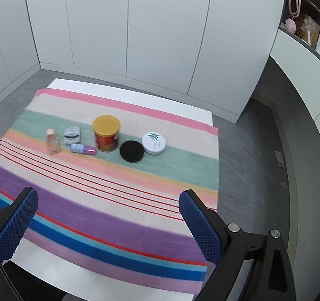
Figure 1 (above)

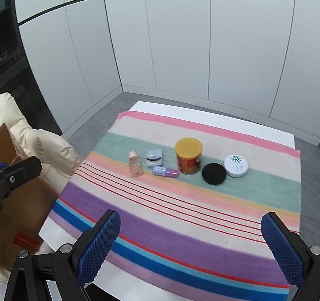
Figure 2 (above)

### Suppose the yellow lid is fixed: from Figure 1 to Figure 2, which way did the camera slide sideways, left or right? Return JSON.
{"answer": "left"}

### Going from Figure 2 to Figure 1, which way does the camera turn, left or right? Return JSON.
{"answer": "right"}

